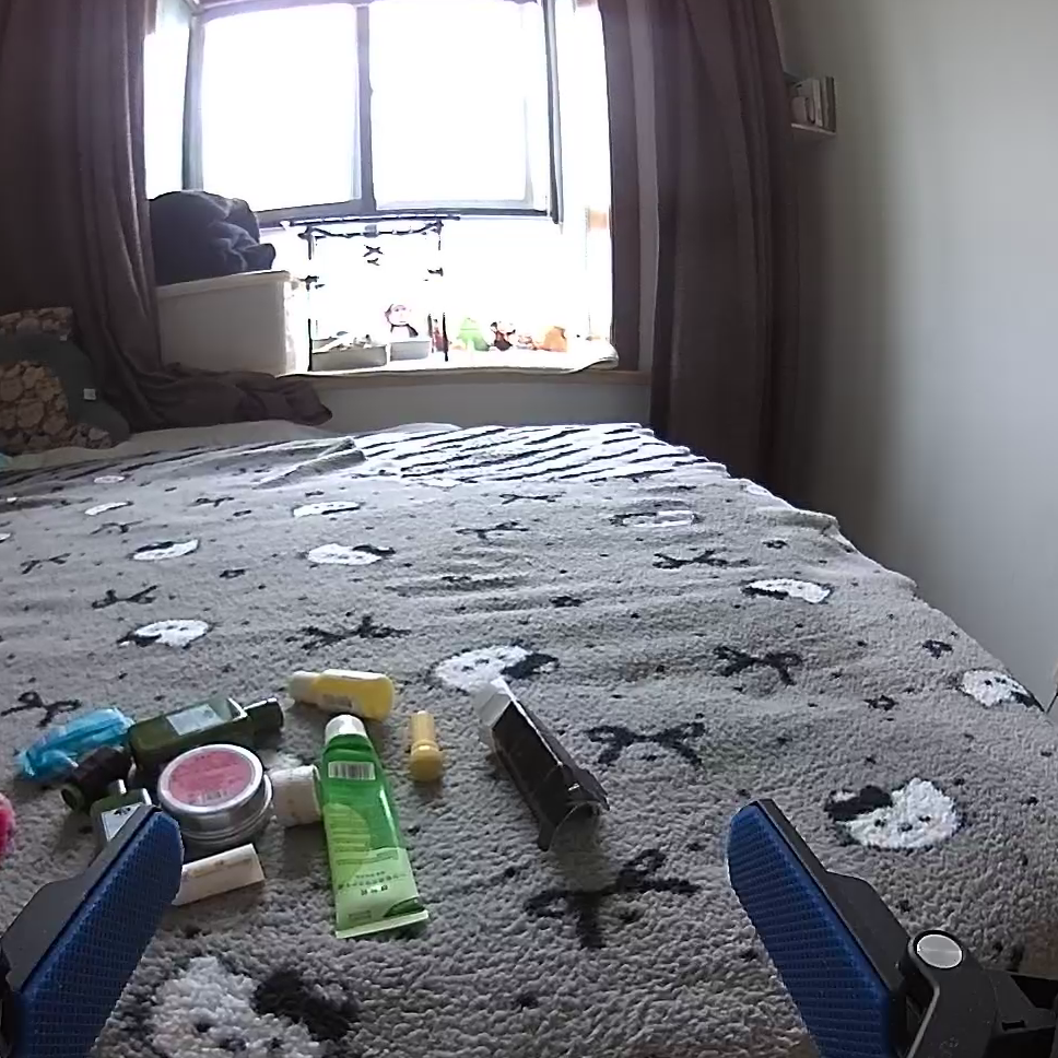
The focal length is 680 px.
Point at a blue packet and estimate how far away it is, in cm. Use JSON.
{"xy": [72, 740], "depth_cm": 42.0}
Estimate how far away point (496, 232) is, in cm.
225.9
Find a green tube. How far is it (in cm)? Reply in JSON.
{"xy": [363, 824], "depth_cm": 36.3}
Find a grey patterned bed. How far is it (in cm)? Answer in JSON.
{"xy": [670, 604], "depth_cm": 61.0}
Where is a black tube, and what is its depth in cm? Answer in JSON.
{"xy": [544, 764], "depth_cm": 36.6}
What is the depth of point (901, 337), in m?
1.276
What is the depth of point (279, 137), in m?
2.029
